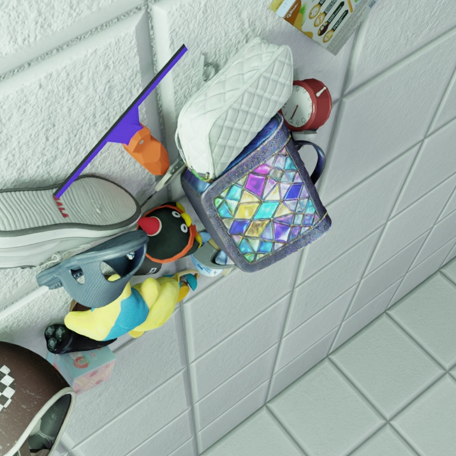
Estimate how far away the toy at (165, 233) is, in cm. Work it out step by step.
Opposite edges: (146, 253), (198, 232)
Physical span parallel to the image plane ≈ 9.1 cm
Span in the image = √((198 - 146)² + (253 - 232)²) = 56 px
Focal length ≈ 590 px
Distance from the camera = focal length · physical span / span in the image = 590 · 9.1 / 56 = 95.9 cm
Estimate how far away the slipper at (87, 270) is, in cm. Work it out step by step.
Opposite edges: (39, 285), (147, 236)
Physical span parallel to the image plane ≈ 16.7 cm
Span in the image = √((147 - 39)² + (285 - 236)²) = 119 px
Distance from the camera = focal length · physical span / span in the image = 590 · 16.7 / 119 = 82.8 cm
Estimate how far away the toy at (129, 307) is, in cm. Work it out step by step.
Opposite edges: (69, 329), (179, 276)
Physical span parallel to the image plane ≈ 21.4 cm
Span in the image = √((179 - 69)² + (329 - 276)²) = 122 px
Distance from the camera = focal length · physical span / span in the image = 590 · 21.4 / 122 = 103.5 cm
